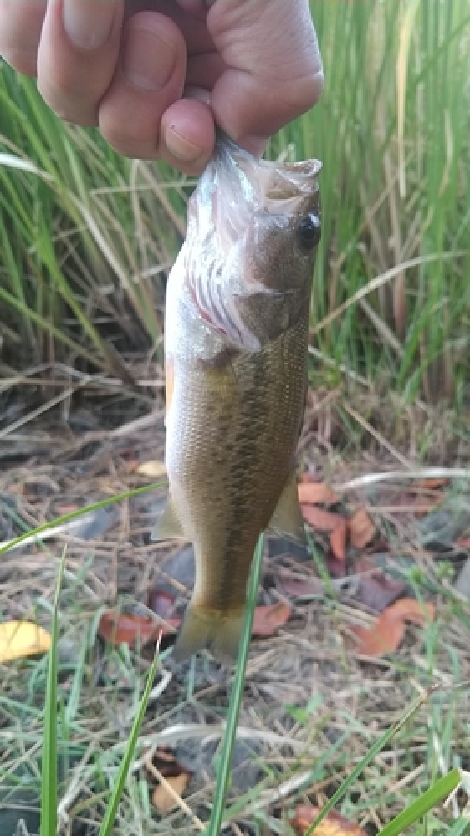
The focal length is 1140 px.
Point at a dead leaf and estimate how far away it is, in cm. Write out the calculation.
Location: (392, 627)
Edges: (355, 649), (432, 604)
Size in the image = √((432 - 355)² + (649 - 604)²) = 89 px
True size ≈ 5.0 cm
Distance from the camera = focal length · true size / size in the image = 1140 · 5.0 / 89 = 64.0 cm
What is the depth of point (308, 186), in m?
0.490
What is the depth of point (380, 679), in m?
0.612
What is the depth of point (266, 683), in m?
0.616
